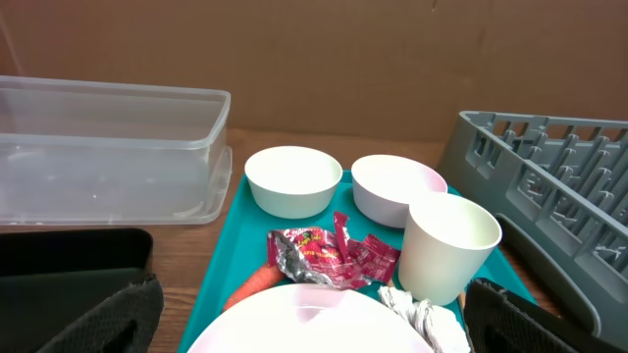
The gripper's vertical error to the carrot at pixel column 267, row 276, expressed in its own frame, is 131 mm down.
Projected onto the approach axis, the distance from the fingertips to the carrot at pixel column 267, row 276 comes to 144 mm.
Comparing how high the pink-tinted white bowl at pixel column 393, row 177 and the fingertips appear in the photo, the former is higher.
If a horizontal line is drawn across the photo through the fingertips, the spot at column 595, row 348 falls below it.
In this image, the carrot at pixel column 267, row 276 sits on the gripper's left.
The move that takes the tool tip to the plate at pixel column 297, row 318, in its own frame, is 13 mm left, 146 mm down and 112 mm forward.
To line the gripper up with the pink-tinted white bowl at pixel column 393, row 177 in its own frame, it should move 110 mm right and 123 mm down.
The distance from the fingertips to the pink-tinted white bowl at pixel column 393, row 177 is 366 mm.
